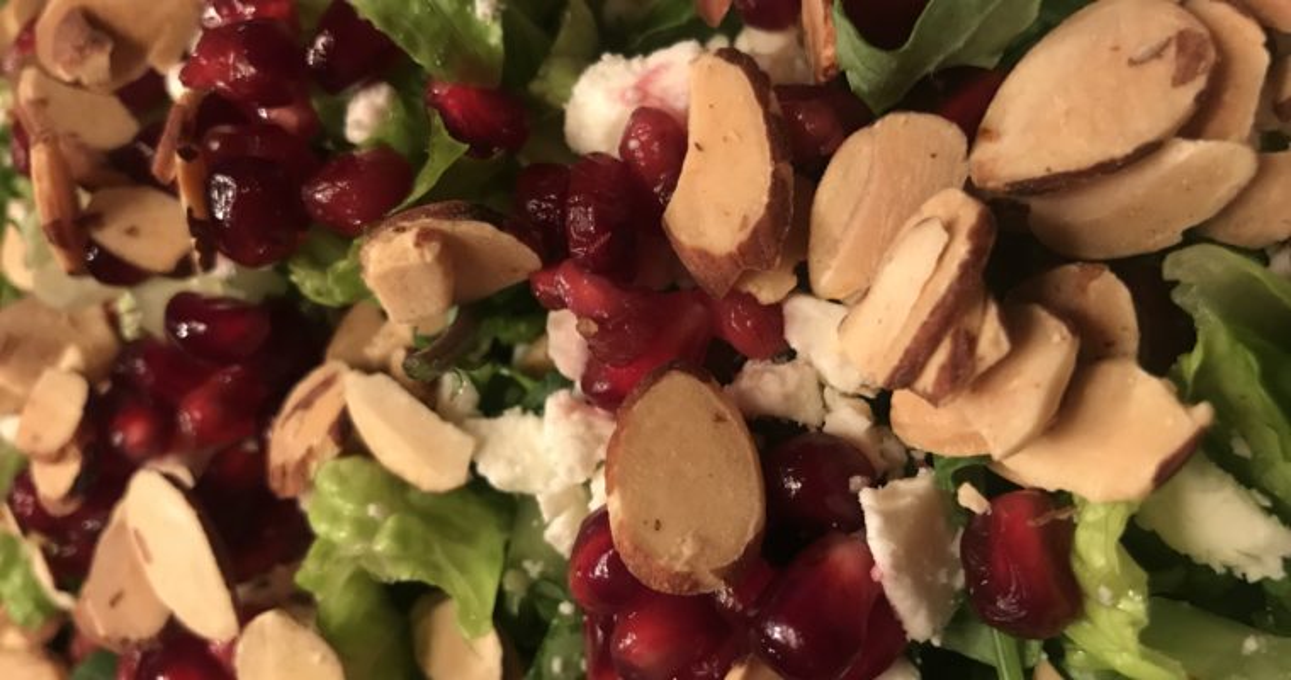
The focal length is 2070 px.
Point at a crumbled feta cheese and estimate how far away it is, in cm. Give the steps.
Pixel: (914, 551)
Edge pixels: (899, 480), (933, 640)
Size in the image = √((933 - 899)² + (640 - 480)²) = 164 px
Actual size ≈ 1.1 cm
Depth = focal length · actual size / size in the image = 2070 · 1.1 / 164 = 13.9 cm
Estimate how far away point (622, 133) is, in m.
0.15
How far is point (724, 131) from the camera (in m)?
0.14
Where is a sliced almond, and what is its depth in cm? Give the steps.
Pixel: (731, 167)
Edge pixels: (722, 296), (736, 51)
Size in the image = √((736 - 722)² + (296 - 51)²) = 245 px
Actual size ≈ 1.7 cm
Depth = focal length · actual size / size in the image = 2070 · 1.7 / 245 = 14.4 cm
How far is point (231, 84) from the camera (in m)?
0.16
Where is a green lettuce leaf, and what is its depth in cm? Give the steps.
Pixel: (410, 536)
Edge pixels: (310, 500), (501, 566)
Size in the image = √((501 - 310)² + (566 - 500)²) = 202 px
Actual size ≈ 1.6 cm
Depth = focal length · actual size / size in the image = 2070 · 1.6 / 202 = 16.4 cm
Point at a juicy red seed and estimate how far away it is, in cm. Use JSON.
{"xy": [1021, 565], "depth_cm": 13.7}
